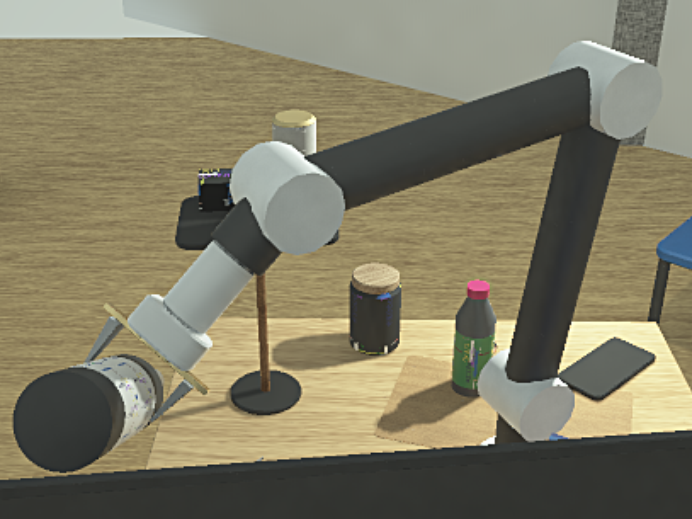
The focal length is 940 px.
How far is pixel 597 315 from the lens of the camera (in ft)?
9.30

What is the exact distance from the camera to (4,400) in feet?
8.03

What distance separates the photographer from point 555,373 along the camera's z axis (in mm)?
1074

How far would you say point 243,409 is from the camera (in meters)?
1.28

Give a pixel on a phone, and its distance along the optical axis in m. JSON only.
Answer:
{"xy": [606, 368], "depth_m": 1.370}

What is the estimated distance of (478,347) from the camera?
1281 millimetres

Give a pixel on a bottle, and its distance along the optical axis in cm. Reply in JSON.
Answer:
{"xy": [85, 410], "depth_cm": 69.9}

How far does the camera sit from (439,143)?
0.87 m

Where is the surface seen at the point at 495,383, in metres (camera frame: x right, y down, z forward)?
(0.173, 0.144, 1.097)

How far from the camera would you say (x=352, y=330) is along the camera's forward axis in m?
1.41

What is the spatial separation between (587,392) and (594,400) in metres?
0.01

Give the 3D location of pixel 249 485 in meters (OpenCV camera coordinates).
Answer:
(-0.060, 0.141, 0.584)

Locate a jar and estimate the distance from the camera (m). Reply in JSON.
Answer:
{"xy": [374, 308], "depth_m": 1.366}

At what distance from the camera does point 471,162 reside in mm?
897
